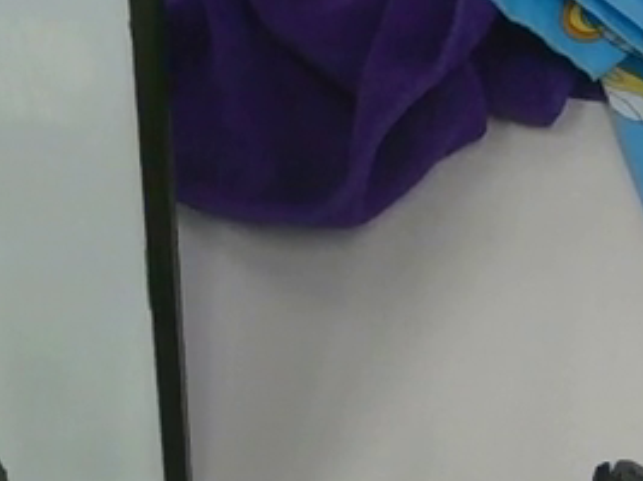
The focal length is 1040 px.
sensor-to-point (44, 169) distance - 8.6 inches
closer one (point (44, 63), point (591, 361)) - Point (44, 63)
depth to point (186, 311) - 13.0 inches
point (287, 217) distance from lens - 13.0 inches
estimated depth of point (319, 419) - 12.0 inches
